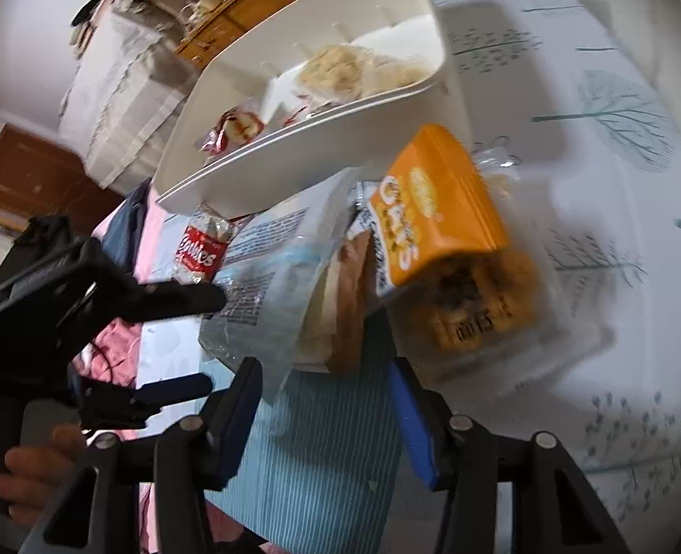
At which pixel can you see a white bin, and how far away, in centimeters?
(304, 141), 16.8 cm
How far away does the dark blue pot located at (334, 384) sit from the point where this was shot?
no dark blue pot in this image
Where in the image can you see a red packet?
(234, 126)
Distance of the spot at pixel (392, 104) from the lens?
12.8 cm
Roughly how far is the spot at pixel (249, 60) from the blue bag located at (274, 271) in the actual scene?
35.9 cm
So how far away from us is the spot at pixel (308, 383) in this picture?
21.5 cm
